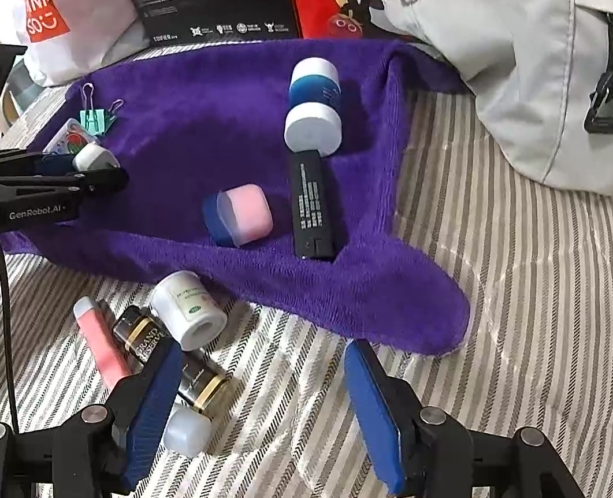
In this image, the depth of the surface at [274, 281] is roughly 159 mm.
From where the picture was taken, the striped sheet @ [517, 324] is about 159 mm away.
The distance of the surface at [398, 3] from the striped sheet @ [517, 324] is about 201 mm.
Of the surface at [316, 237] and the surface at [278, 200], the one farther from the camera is the surface at [278, 200].
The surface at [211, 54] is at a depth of 279 mm.
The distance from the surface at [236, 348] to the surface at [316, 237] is 70 mm.
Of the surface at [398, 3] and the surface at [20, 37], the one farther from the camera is the surface at [20, 37].
